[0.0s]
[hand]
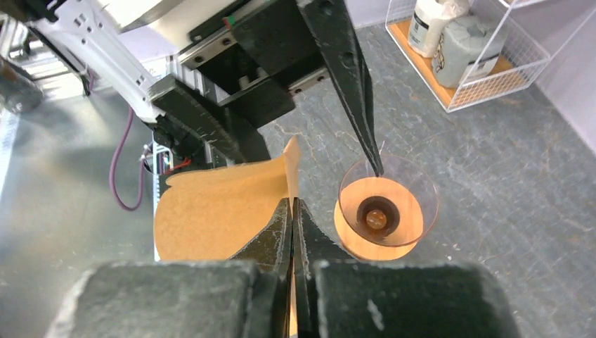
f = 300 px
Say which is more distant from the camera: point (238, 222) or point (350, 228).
point (350, 228)
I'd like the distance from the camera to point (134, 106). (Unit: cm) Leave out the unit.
49.5
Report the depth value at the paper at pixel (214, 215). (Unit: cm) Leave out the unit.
15.2
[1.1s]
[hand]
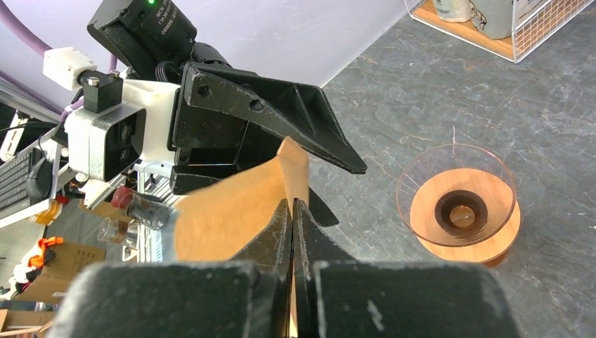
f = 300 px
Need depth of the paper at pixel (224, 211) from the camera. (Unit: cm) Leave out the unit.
15.3
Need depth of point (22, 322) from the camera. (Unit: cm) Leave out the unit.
252.0
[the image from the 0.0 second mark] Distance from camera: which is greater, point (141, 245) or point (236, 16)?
point (141, 245)
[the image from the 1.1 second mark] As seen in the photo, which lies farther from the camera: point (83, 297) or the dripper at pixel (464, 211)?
dripper at pixel (464, 211)
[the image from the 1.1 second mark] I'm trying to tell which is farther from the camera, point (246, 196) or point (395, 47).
point (395, 47)
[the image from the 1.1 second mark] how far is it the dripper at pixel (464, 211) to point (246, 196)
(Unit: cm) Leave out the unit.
33.3
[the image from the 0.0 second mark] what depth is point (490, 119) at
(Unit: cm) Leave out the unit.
63.5
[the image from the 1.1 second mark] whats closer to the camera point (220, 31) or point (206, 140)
point (206, 140)
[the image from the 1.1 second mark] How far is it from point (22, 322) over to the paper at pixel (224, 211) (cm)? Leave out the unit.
350.8
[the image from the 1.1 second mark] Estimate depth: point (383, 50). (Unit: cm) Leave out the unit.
75.9
